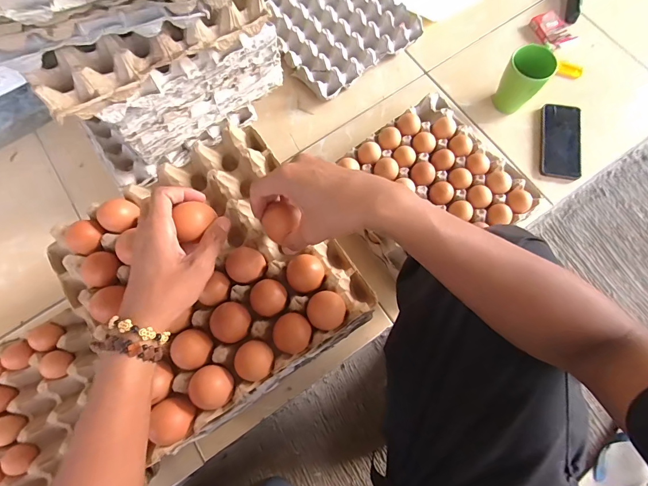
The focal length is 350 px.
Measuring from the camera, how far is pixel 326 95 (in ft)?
2.549

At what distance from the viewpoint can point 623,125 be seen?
0.772 metres

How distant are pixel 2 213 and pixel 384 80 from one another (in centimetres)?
88.0

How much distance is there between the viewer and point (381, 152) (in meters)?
0.648

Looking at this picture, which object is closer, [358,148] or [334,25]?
[358,148]

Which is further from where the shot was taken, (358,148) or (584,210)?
(584,210)

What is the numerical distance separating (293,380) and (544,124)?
731 mm

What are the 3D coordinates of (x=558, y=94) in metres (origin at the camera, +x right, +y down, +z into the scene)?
(0.559, -0.354, 0.819)

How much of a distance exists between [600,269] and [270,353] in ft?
2.545

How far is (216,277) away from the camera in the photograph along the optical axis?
397 mm

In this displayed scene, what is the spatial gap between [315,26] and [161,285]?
733 mm

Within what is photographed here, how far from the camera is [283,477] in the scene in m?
0.692

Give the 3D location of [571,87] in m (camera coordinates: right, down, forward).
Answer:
(0.572, -0.359, 0.794)

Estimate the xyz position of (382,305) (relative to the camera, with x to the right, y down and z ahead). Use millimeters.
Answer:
(110, 117, 660)

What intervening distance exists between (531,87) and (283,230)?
583 millimetres

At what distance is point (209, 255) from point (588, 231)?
0.846 metres

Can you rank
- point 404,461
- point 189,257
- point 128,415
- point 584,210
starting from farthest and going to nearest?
point 584,210
point 404,461
point 189,257
point 128,415

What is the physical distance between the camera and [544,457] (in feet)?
1.153

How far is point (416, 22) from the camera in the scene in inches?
31.00

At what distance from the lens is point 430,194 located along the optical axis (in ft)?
2.051

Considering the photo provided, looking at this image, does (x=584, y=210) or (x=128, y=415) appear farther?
(x=584, y=210)

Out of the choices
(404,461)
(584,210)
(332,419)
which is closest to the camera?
(404,461)

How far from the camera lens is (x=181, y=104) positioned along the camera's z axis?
584mm
